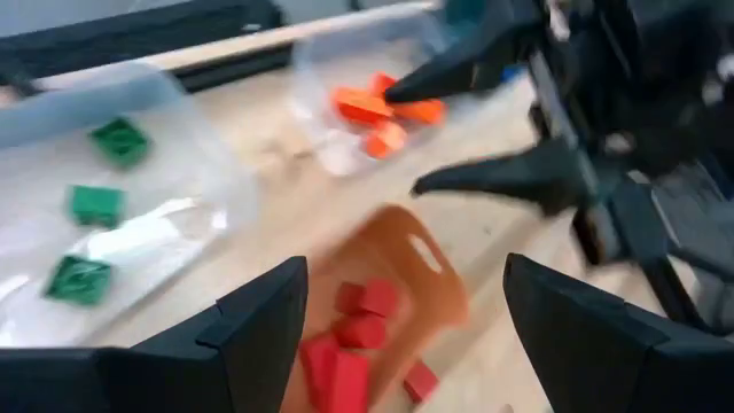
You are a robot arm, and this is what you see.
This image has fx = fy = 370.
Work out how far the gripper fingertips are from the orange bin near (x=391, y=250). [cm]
approx. 30.7cm

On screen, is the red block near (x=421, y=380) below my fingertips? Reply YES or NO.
YES

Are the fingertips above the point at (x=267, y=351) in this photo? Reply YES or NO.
YES

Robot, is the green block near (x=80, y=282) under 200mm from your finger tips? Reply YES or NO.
NO

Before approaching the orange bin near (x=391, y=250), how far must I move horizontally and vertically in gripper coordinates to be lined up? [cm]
1.3cm to the right, then 12.8cm down

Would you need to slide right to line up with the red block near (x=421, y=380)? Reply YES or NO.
YES

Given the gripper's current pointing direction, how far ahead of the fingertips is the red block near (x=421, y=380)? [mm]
approx. 217mm

